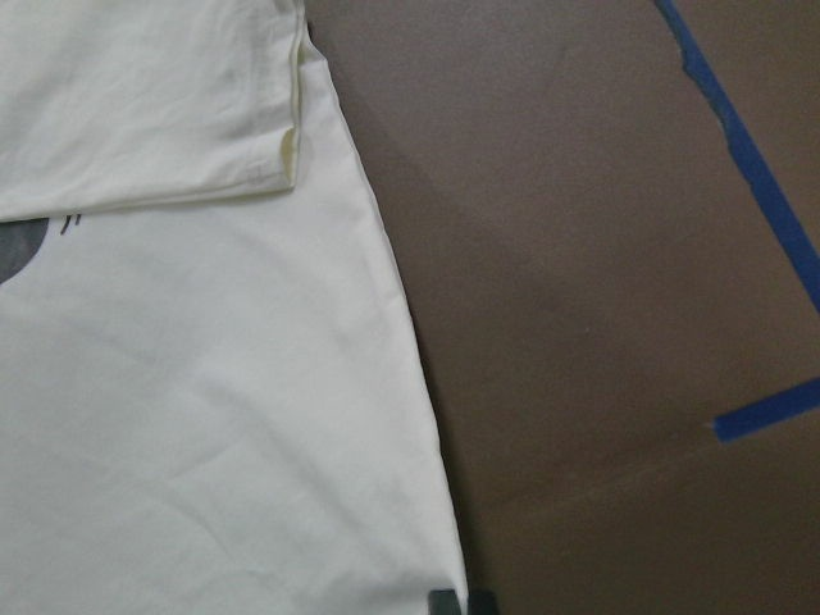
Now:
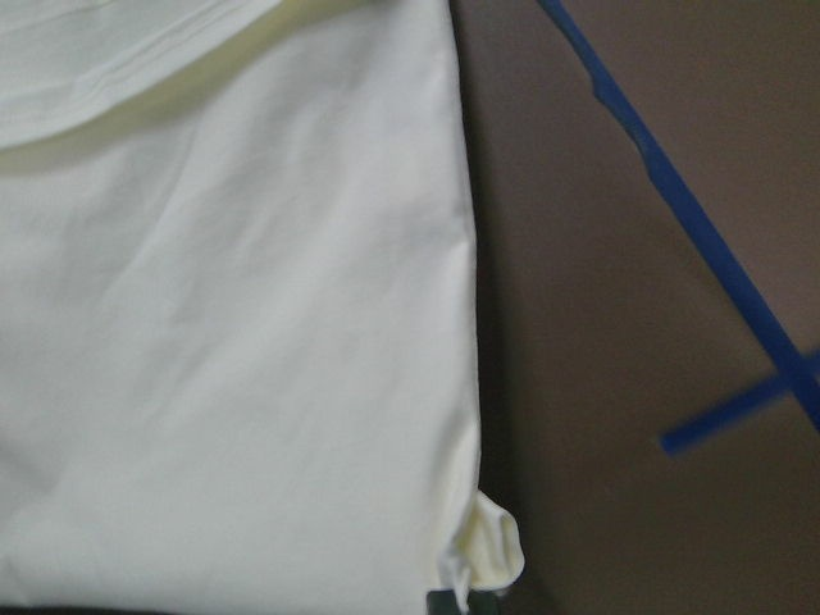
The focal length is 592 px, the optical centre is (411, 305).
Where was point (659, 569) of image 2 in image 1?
[705, 588]
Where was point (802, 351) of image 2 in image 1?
out of view
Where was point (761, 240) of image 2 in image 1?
out of view
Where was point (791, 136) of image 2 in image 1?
out of view
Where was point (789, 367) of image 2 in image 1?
out of view
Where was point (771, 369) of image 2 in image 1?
out of view
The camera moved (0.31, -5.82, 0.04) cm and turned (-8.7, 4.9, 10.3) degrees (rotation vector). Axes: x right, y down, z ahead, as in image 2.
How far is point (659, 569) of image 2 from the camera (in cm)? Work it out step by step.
Same point in image 1: (705, 588)
Lens distortion: small
With the camera's turn undone = (705, 588) rotated by (8.7, -4.9, -10.3) degrees = (665, 430)
Shift in y = 430 - 569 = -139 px
Pixels from centre = 430 - 305 = 125 px
Depth = (focal length * move down - pixels from centre * move ahead) / shift = (592 * (-5.82) - 125 * 0.04) / (-139) = (-3445.44 - 5) / (-139) = -3450.44 / (-139) = 24.8 cm
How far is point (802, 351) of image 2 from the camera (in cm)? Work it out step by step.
Same point in image 1: out of view, so can't triangulate
Depth: about 23.4 cm
